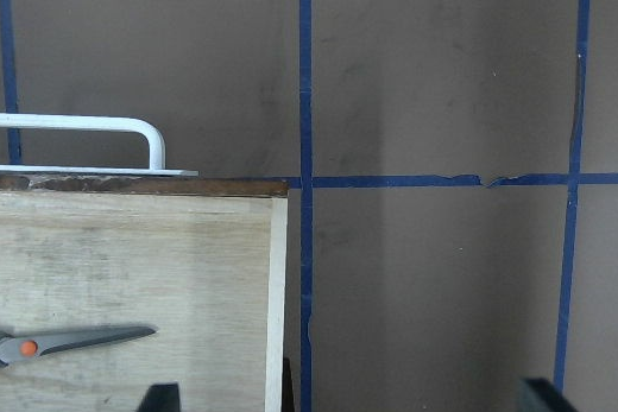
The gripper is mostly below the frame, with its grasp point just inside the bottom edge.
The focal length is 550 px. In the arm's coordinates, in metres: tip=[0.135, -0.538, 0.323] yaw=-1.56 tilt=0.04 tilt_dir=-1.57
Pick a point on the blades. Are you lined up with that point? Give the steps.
Blades: at (16, 347)
Spot straight below the gripper: (301, 222)
Offset right in the image ~ -0.190 m
Offset up in the image ~ -0.056 m
Image right, in the arm's axes = (cos(yaw), sin(yaw)) = (cos(-1.56), sin(-1.56)) = (0.011, -1.000)
Image up, in the arm's axes = (-sin(yaw), cos(yaw)) = (1.000, 0.011)
Move = offset right * image right + offset up * image up = -0.190 * (0.011, -1.000) + (-0.056) * (1.000, 0.011) = (-0.058, 0.189) m
New position = tip + move = (0.135, -0.538) + (-0.058, 0.189) = (0.077, -0.349) m
Length of the move = sqrt((-0.058)**2 + 0.189**2) = 0.198 m
Lined up (within 0.02 m)? 0.198 >= 0.02, so no
